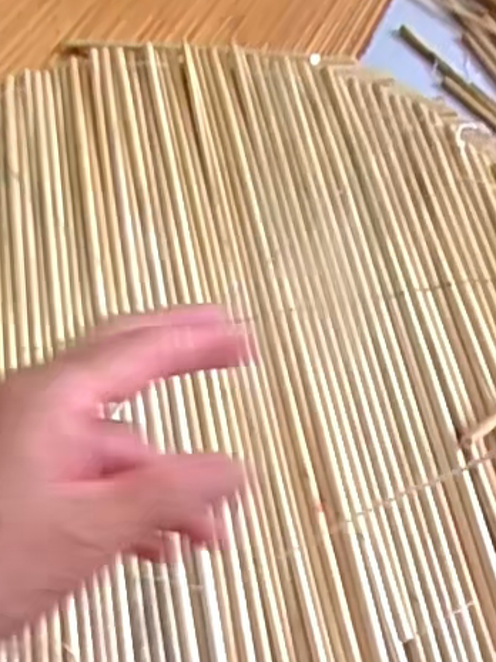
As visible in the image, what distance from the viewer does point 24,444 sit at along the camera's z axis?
0.238 meters

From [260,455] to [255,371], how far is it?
0.194 ft

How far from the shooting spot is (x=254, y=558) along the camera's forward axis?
0.477m

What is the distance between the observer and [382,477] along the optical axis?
50.3 centimetres

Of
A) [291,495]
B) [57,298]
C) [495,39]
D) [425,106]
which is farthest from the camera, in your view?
[495,39]

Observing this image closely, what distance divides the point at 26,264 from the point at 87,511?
0.382 m

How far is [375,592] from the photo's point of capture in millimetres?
463

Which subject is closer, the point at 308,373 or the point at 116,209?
the point at 308,373

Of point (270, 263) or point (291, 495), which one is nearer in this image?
point (291, 495)

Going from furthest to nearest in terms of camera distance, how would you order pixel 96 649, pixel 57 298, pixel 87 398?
1. pixel 57 298
2. pixel 96 649
3. pixel 87 398

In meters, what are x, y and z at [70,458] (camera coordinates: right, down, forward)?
(-0.054, 0.039, 0.245)

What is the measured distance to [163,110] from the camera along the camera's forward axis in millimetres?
667

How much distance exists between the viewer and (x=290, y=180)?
63.1 cm

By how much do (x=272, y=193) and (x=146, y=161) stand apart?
0.330ft

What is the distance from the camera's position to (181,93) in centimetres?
67.7

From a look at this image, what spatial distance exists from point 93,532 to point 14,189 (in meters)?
0.442

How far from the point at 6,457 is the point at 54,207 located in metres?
0.407

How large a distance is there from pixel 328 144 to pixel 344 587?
1.126 feet

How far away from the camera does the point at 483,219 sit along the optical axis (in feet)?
1.976

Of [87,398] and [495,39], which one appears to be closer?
[87,398]

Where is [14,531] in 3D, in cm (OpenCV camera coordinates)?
(-6.5, 5.6, 22.6)

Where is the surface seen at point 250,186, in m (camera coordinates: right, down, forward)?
(0.002, -0.107, 0.628)

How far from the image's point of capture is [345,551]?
476mm
